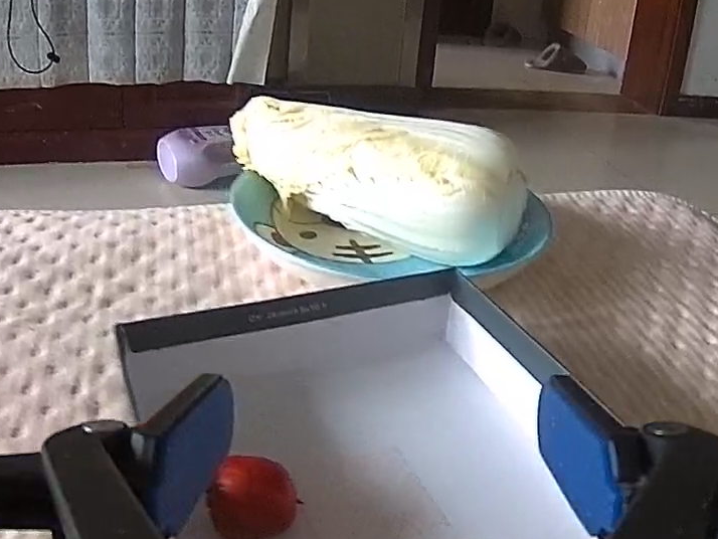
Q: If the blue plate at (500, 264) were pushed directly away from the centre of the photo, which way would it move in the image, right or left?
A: right
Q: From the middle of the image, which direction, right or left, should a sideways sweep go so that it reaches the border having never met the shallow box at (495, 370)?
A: left
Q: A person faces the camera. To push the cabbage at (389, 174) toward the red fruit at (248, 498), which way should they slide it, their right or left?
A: right
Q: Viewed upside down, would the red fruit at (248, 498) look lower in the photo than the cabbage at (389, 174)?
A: no
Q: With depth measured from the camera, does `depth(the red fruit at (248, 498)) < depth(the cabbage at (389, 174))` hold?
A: yes
